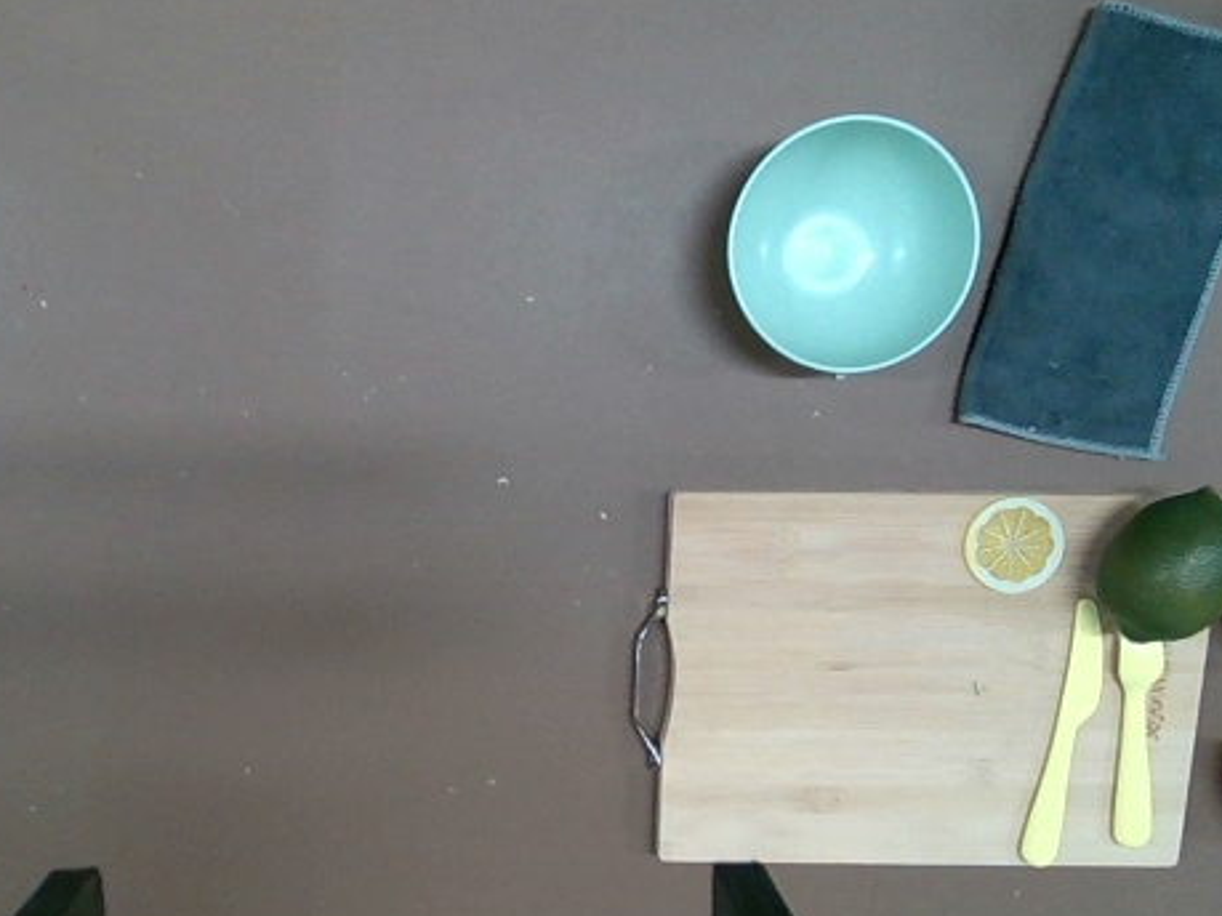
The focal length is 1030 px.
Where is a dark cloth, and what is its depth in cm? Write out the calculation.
Location: (1127, 225)
Endpoints: (1046, 442), (1195, 26)
Size in pixels = sqrt((1195 - 1046)^2 + (442 - 26)^2) = 442 px
Actual size ≈ 23.8 cm
Depth = focal length * actual size / size in pixels = 1030 * 23.8 / 442 = 55.5 cm
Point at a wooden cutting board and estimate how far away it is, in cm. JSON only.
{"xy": [874, 667], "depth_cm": 62.4}
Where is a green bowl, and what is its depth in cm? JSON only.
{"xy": [853, 246], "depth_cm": 58.2}
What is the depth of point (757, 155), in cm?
58.6
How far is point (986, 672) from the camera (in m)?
0.623
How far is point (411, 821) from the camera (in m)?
0.661
